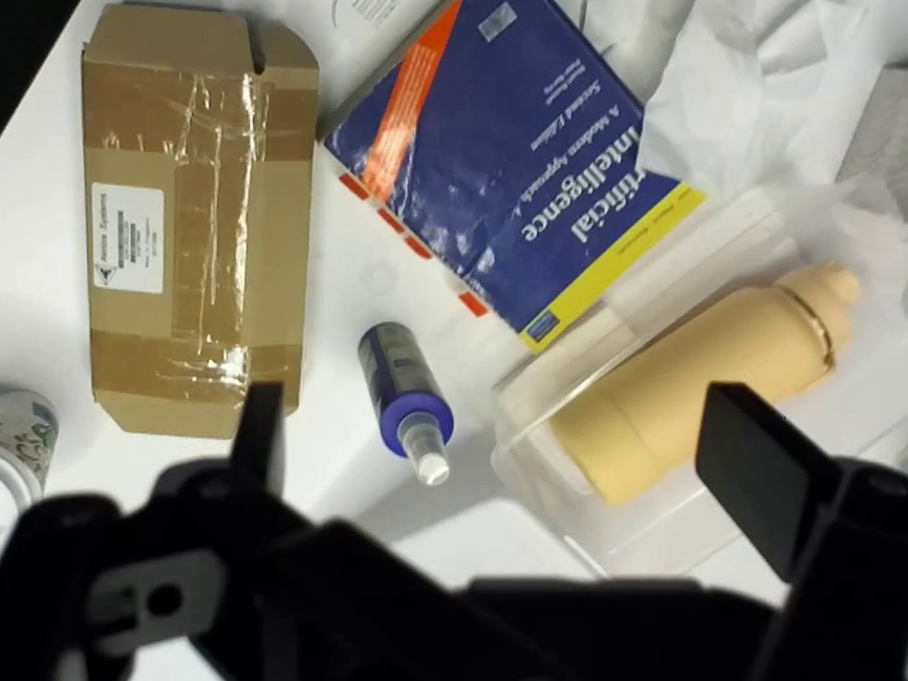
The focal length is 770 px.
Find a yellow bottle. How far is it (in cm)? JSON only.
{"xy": [764, 340], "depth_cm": 59.2}
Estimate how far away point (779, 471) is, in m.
0.129
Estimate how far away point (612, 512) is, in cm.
71.4
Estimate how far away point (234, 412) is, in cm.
58.8
